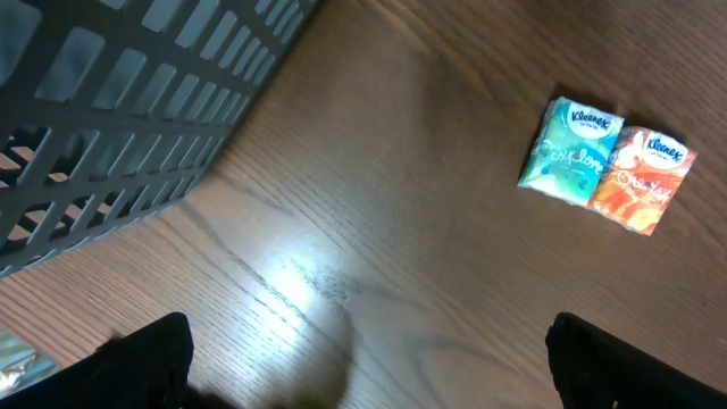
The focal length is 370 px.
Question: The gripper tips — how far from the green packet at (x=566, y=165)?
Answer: About 25.3 cm.

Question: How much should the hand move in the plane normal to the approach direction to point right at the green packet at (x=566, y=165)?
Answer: Right by 15.5 cm, down by 2.5 cm.

